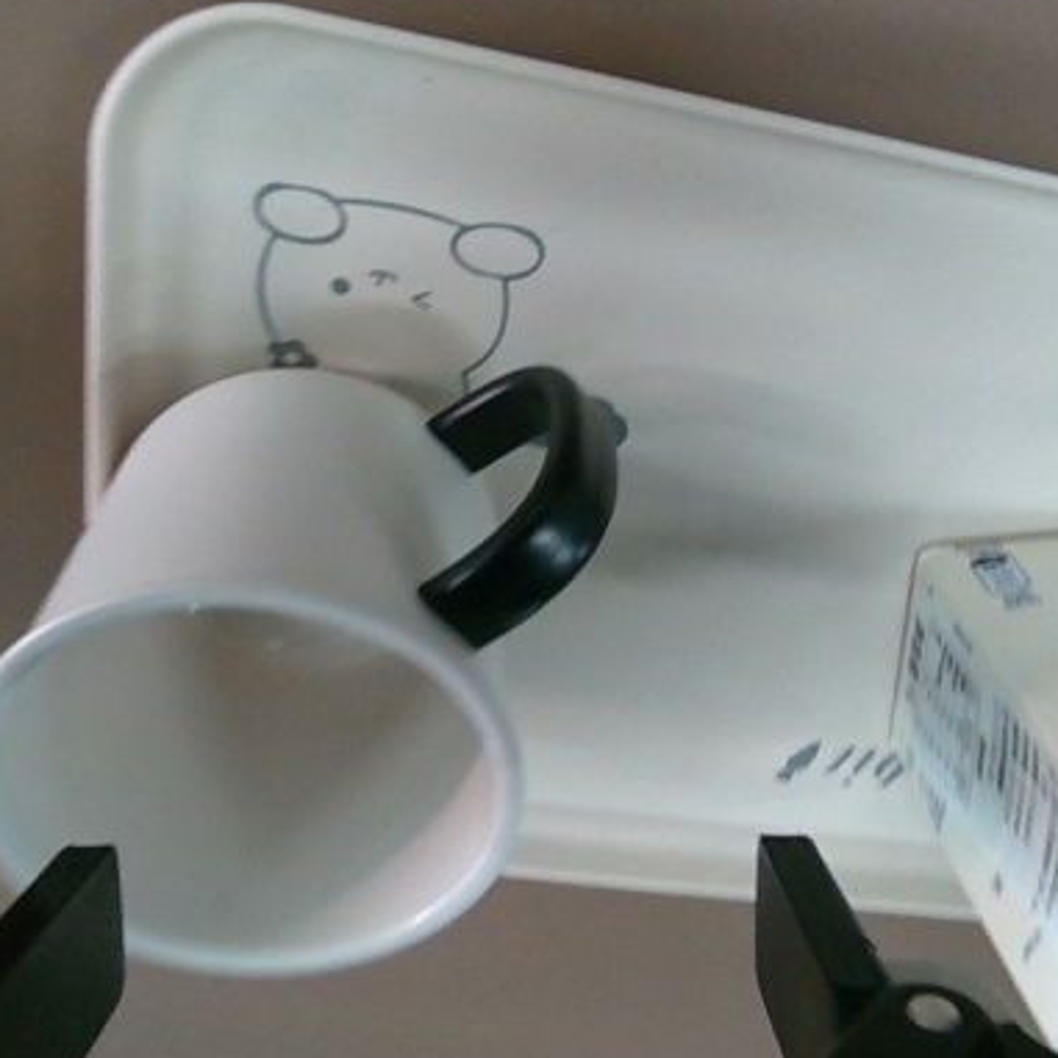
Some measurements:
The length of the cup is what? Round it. 12 centimeters.
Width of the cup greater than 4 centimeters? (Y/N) Y.
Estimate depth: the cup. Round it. 25 centimeters.
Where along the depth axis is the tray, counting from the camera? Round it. 24 centimeters.
